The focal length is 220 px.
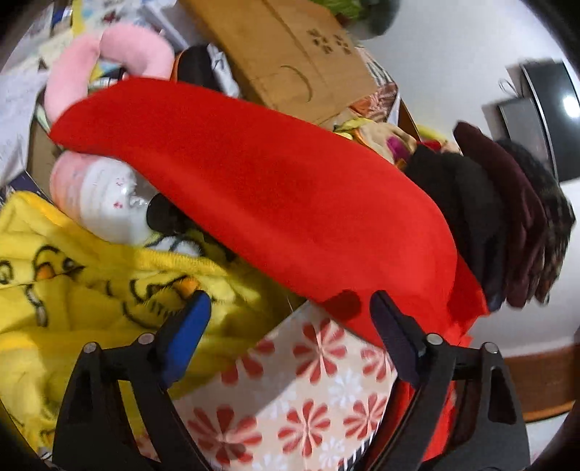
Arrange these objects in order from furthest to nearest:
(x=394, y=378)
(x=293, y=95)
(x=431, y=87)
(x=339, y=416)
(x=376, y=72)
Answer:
(x=431, y=87), (x=376, y=72), (x=293, y=95), (x=394, y=378), (x=339, y=416)

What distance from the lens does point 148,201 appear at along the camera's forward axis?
4.86 inches

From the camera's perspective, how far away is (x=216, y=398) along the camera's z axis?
7.8cm

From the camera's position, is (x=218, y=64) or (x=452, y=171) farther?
(x=452, y=171)

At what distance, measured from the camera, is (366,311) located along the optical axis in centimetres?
13.3

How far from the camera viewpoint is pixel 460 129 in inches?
12.90

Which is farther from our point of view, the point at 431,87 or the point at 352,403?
the point at 431,87

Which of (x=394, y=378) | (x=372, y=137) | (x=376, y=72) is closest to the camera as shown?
(x=394, y=378)

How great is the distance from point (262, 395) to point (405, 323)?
7.6 cm

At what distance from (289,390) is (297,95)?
335 millimetres

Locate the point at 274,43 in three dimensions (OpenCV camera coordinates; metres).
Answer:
(-0.025, -0.294, 0.249)

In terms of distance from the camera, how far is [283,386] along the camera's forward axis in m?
0.097

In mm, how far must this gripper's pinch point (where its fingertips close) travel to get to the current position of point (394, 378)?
115

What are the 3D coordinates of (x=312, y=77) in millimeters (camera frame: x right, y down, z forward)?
(37, -260, 302)

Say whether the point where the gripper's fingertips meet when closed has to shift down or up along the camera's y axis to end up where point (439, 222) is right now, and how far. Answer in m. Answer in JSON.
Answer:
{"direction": "up", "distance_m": 0.046}

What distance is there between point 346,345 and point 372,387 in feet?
0.155

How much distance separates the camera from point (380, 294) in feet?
0.335

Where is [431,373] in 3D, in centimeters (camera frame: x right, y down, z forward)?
(4.4, 4.4, 4.8)

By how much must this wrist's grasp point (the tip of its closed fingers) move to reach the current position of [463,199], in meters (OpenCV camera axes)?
(0.236, -0.081, 0.103)

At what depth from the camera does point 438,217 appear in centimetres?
19.3

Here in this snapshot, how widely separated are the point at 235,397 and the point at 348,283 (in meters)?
0.094

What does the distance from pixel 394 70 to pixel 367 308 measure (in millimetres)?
1497

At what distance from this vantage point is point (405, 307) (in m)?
0.154

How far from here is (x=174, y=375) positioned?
61mm

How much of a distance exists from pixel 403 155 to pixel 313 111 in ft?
0.776

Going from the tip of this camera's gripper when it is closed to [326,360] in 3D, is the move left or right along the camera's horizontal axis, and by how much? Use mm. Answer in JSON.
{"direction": "right", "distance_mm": 22}

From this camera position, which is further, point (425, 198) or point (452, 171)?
point (452, 171)
